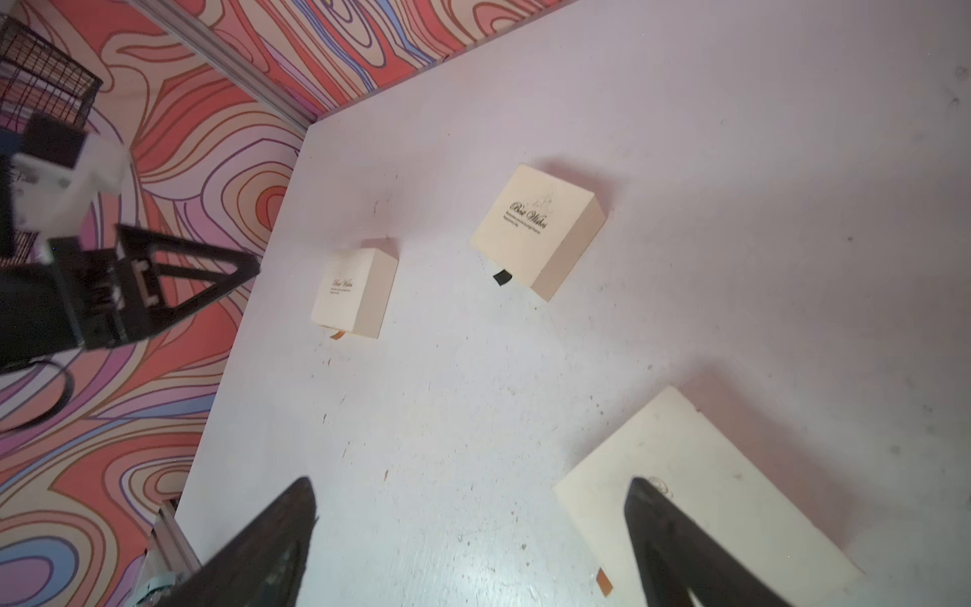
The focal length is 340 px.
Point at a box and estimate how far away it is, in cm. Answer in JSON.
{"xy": [537, 230], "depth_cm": 26.9}
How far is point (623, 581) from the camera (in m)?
0.176
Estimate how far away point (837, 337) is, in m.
0.182
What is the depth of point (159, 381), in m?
0.580
